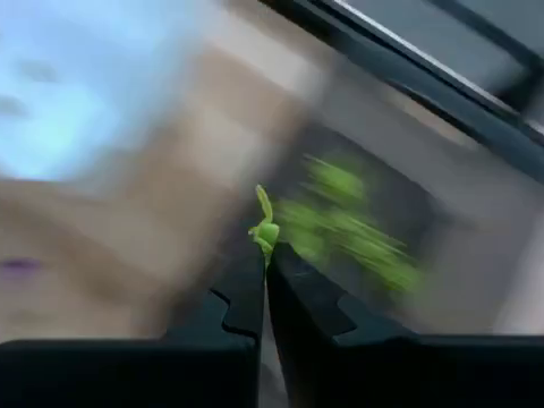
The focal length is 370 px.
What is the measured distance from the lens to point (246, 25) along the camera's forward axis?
11.00 inches

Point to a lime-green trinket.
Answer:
[265,231]

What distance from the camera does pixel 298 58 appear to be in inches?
11.07

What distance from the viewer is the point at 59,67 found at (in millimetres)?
243

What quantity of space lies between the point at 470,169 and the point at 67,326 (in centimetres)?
29.4

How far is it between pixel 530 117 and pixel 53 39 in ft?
1.169

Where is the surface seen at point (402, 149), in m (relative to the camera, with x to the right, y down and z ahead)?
(0.094, -0.040, 0.276)

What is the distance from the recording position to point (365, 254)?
0.819 feet

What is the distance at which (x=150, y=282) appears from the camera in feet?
0.746

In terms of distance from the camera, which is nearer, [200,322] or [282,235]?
[200,322]

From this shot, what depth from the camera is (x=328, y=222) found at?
24.9cm

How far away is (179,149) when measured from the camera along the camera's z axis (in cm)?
25.0

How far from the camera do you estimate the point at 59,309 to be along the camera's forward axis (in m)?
0.214

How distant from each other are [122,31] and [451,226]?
27.1 cm

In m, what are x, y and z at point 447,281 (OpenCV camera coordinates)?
(0.117, 0.052, 0.258)

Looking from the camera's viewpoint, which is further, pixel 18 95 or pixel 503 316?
pixel 503 316

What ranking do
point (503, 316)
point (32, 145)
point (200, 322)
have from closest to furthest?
point (200, 322)
point (32, 145)
point (503, 316)

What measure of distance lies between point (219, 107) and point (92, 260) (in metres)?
0.135
